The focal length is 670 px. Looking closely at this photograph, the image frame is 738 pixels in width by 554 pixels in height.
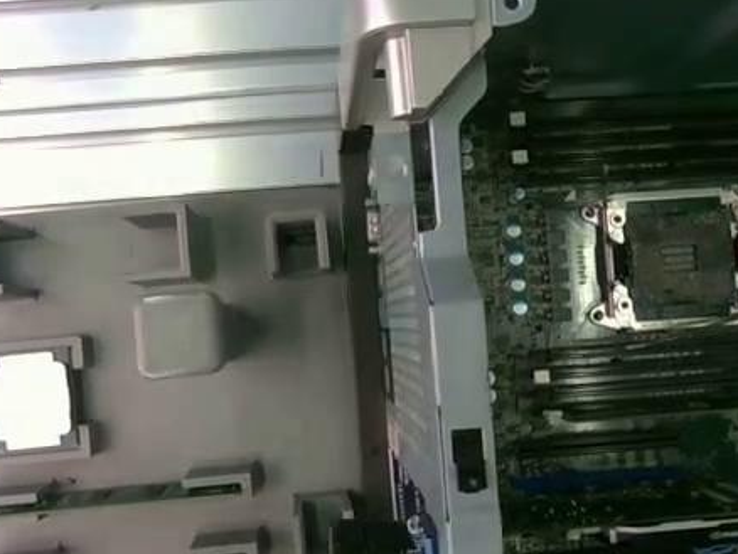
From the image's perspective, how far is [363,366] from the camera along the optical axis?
1.196ft

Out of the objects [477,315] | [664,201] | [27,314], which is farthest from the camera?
[664,201]

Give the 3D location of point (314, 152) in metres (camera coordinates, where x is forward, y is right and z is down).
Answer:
(0.378, -0.031, -0.070)

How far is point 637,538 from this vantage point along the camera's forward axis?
0.30 m

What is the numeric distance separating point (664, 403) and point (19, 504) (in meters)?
0.35

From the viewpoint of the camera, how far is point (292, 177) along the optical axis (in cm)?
37.5

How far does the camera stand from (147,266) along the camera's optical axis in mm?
359

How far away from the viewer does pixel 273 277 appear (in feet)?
1.14

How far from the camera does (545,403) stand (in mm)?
362

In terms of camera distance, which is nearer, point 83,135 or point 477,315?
point 477,315

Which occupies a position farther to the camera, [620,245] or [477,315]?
[620,245]

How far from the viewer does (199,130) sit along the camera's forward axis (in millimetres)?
373

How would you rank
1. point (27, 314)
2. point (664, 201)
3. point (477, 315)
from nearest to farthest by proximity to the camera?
point (477, 315) < point (27, 314) < point (664, 201)

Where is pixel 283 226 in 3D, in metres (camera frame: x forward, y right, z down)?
(0.336, -0.043, -0.025)

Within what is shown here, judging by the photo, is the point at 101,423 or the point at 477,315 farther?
the point at 101,423

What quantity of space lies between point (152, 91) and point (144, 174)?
47mm

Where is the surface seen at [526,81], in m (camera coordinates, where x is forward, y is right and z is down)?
(0.347, 0.079, -0.099)

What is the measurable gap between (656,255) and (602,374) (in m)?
0.07

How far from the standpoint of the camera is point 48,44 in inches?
14.51

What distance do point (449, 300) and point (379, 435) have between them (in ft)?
0.55

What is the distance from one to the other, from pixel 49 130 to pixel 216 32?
109 millimetres

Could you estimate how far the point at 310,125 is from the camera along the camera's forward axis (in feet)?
1.24

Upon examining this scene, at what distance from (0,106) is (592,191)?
1.095 ft
